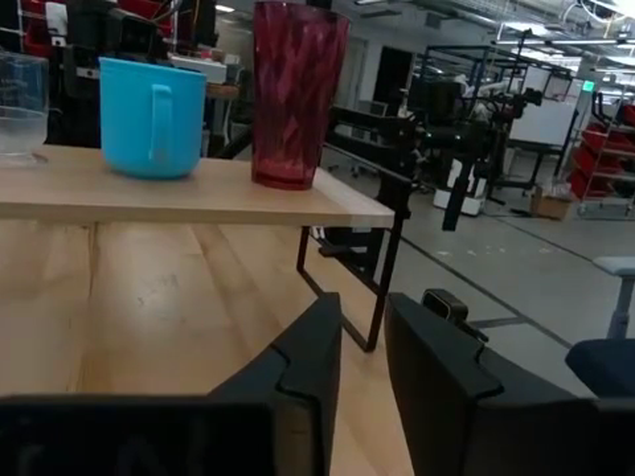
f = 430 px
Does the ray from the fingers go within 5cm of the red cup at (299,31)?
nope
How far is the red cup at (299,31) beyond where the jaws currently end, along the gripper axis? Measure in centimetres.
30.2cm
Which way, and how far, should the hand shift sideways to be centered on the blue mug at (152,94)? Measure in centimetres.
left: 15.0cm
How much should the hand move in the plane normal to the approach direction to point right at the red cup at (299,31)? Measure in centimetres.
left: 3.8cm; up: 10.0cm
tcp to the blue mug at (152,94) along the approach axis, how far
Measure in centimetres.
25.4cm
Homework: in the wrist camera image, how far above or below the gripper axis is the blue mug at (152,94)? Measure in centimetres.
up: 5.1cm
